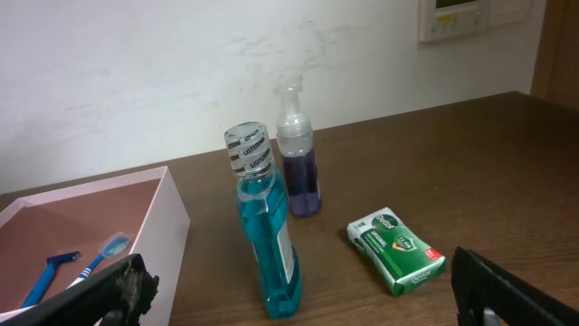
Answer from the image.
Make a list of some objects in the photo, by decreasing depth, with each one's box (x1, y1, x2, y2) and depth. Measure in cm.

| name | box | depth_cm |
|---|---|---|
| white wall control panel | [419, 0, 489, 42] | 52.7 |
| pink box | [0, 167, 190, 326] | 39.6 |
| blue toothbrush | [68, 232, 130, 288] | 39.2 |
| blue razor | [20, 251, 80, 308] | 34.6 |
| blue mouthwash bottle | [275, 76, 321, 217] | 33.4 |
| green soap box | [347, 207, 445, 297] | 26.5 |
| blue mouthwash bottle | [224, 122, 302, 319] | 21.2 |

